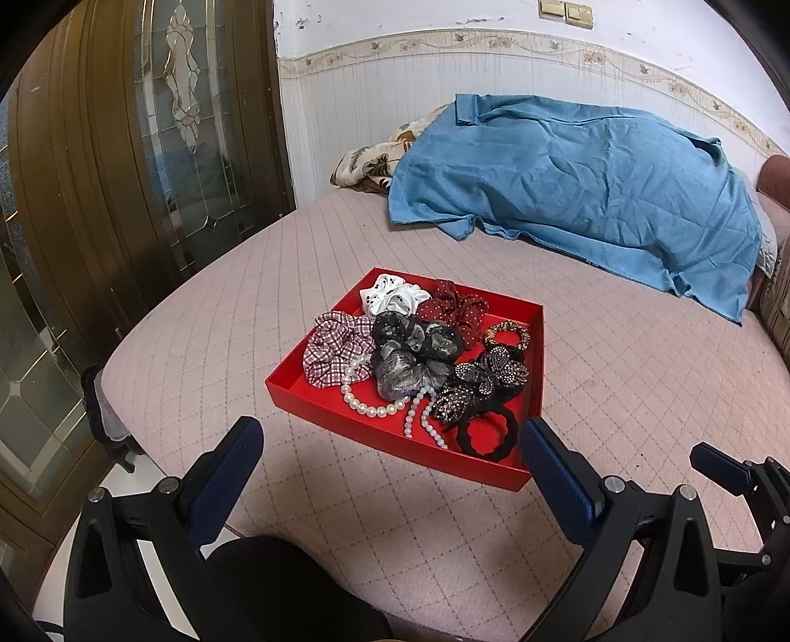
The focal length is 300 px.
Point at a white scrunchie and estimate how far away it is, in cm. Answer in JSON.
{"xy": [389, 296], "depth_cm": 34.3}
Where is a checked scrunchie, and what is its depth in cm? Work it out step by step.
Pixel: (335, 350)
Edge pixels: (308, 340), (358, 357)
Apparent size = sqrt((358 - 308)^2 + (357 - 340)^2) = 53 px
Real size ≈ 5.4 cm
Depth = focal length * real size / apparent size = 300 * 5.4 / 53 = 30.6 cm
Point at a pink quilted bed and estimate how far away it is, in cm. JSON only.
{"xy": [616, 395], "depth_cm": 27.6}
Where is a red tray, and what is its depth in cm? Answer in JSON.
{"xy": [395, 447], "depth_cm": 22.9}
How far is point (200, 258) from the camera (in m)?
0.856
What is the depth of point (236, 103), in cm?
73.0
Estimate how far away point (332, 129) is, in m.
0.985
